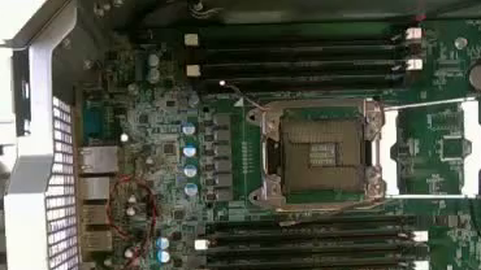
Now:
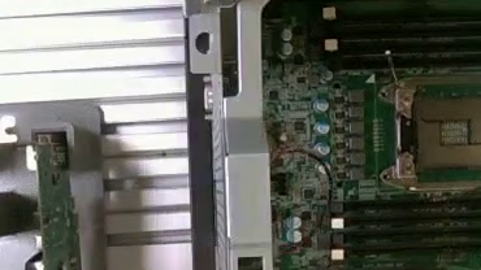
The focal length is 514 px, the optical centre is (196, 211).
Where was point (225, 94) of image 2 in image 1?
[19, 134]
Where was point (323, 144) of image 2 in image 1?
[190, 166]
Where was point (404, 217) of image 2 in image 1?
[273, 238]
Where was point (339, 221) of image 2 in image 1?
[202, 242]
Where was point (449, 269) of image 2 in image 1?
out of view
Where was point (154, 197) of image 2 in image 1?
hidden
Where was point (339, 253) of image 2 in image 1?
out of view
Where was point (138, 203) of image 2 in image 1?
hidden
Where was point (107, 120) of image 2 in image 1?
out of view
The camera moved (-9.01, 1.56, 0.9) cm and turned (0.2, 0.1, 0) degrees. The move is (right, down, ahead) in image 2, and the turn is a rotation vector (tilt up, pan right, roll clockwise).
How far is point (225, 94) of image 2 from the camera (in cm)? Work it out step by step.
Match in image 1: (19, 134)
Lens distortion: small
With the camera's turn undone = (19, 134) rotated by (-0.2, -0.1, 0) degrees = (18, 136)
Disparity in x = 18 − 225 = -207 px
Pixels from centre = 18 − 196 = -178 px
Depth = (focal length × move right − pixels from centre × move ahead) ÷ disparity = (514 × (-9.01) − (-178) × 0.9) ÷ (-207) = (-4631.14 − (-160.2)) ÷ (-207) = -4470.94 ÷ (-207) = 21.6 cm
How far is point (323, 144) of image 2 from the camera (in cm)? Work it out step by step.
Match in image 1: (190, 166)
Lens distortion: small
With the camera's turn undone = (190, 166) rotated by (-0.2, -0.1, 0) degrees = (189, 168)
Disparity in x = 189 − 323 = -134 px
Pixels from centre = 189 − 196 = -7 px
Depth = (focal length × move right − pixels from centre × move ahead) ÷ disparity = (514 × (-9.01) − (-7) × 0.9) ÷ (-134) = (-4631.14 − (-6.3)) ÷ (-134) = -4624.84 ÷ (-134) = 34.5 cm
